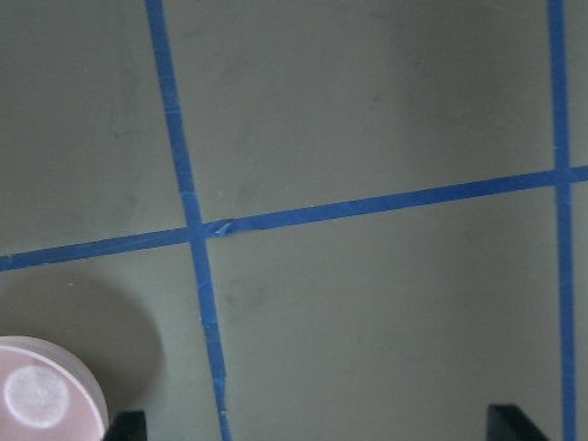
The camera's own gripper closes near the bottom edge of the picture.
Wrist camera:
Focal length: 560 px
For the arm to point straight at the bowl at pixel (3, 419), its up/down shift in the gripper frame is 100 mm down.
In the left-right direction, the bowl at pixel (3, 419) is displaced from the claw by 196 mm to the left.
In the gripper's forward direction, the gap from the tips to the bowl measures 206 mm.
